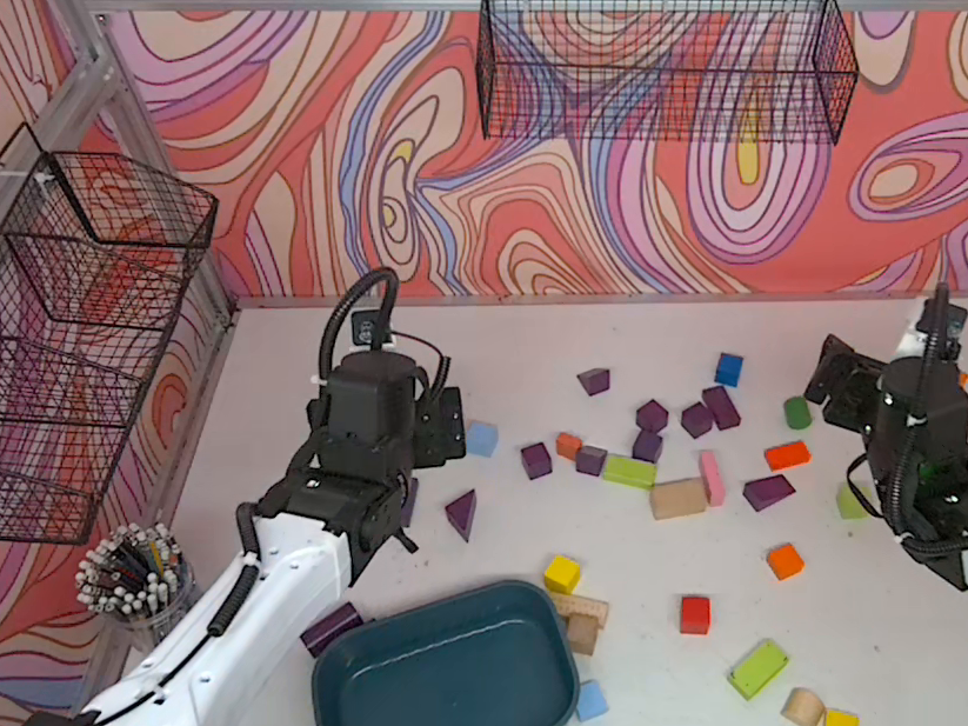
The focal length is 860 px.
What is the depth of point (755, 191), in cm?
114.0
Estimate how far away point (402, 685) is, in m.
0.89
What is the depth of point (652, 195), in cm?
114.7
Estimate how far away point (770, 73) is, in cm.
101.7
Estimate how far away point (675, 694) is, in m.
0.88
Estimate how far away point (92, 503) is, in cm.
65.6
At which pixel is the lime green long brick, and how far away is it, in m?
(640, 474), 1.039 m
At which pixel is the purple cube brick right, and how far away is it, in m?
(723, 411), 1.096 m
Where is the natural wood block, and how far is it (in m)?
(673, 499), 1.017 m
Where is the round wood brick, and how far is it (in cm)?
(803, 706), 86.1 cm
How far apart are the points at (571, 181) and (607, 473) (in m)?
0.38
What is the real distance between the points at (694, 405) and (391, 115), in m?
0.51
